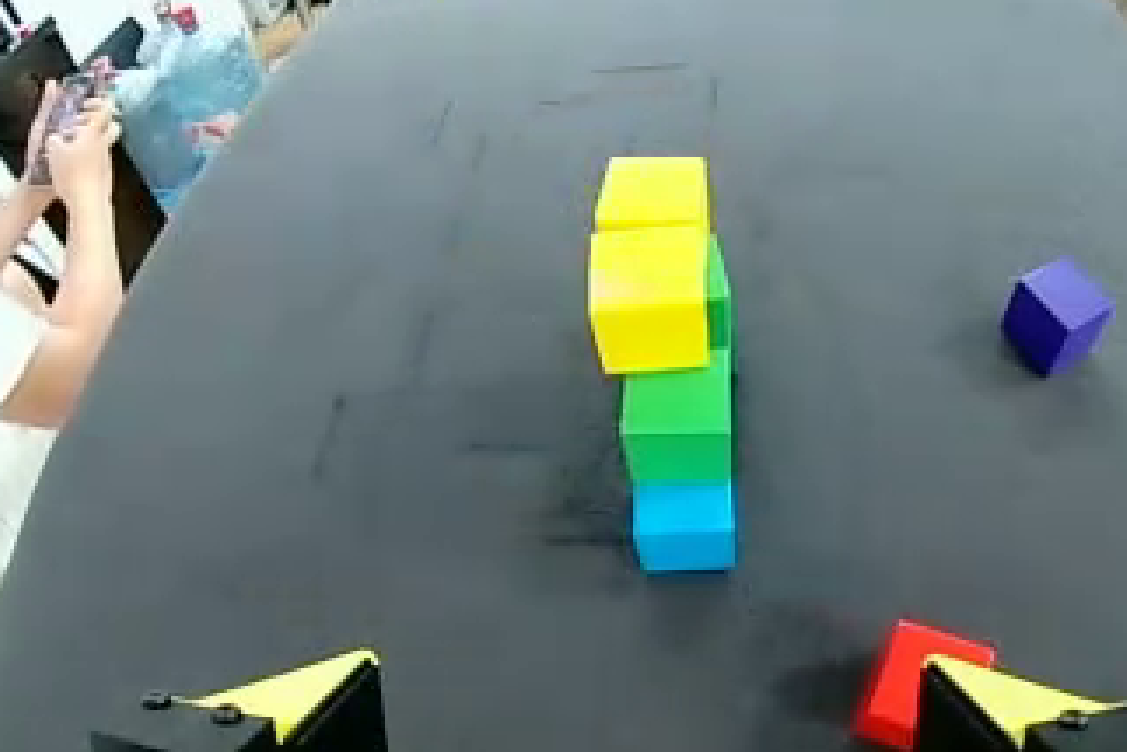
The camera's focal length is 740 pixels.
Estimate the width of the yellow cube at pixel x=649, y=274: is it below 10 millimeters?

no

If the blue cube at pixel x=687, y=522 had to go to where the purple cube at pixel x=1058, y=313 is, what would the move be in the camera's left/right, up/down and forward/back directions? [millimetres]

143 millimeters right, 69 millimeters up, 30 millimeters forward

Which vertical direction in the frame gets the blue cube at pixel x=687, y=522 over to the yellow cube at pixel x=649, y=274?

up

